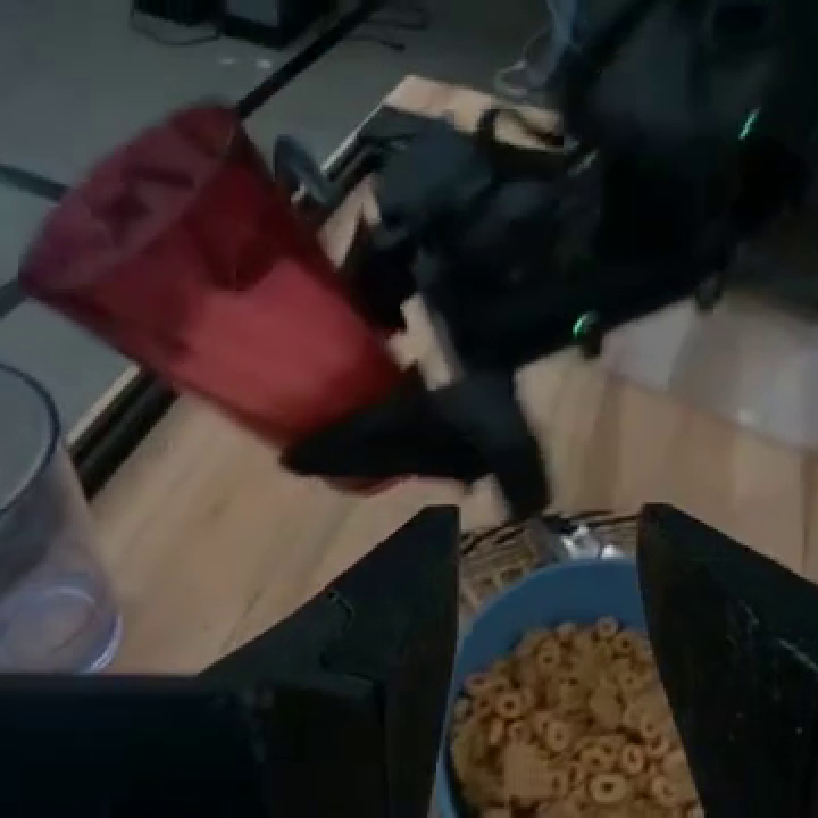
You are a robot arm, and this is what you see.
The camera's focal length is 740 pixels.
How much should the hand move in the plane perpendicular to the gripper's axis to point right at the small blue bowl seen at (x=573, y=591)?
Right 2 centimetres / down 13 centimetres.
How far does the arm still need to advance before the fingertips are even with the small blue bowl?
19 centimetres.
